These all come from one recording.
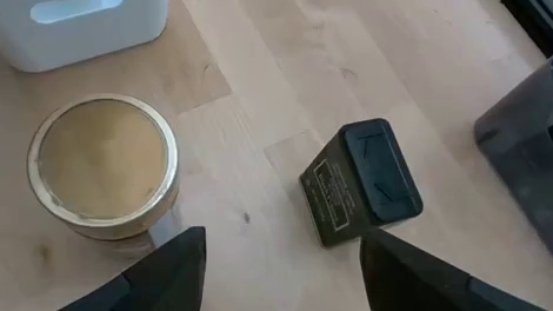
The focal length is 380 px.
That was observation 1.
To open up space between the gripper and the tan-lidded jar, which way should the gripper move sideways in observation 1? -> Right.
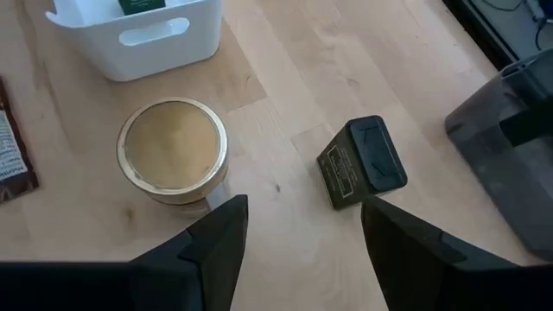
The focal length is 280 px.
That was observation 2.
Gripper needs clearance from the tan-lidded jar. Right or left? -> Right.
